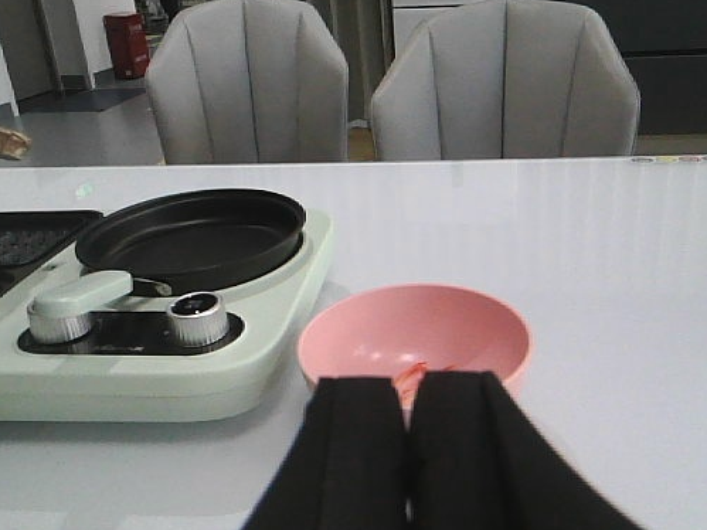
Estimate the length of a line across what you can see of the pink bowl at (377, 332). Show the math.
Real size ≈ 12.9 cm
Edges: (304, 332), (530, 342)
Size in the image = sqrt((530 - 304)^2 + (342 - 332)^2) = 226 px
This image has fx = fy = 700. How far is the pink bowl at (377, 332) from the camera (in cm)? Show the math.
Distance from the camera = focal length * real size / size in the image = 700 * 12.9 / 226 = 40.0 cm
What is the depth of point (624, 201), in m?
0.742
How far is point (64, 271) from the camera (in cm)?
50.2
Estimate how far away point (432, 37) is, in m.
1.328
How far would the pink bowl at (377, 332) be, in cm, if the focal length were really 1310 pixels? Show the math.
Distance from the camera = focal length * real size / size in the image = 1310 * 12.9 / 226 = 74.8 cm
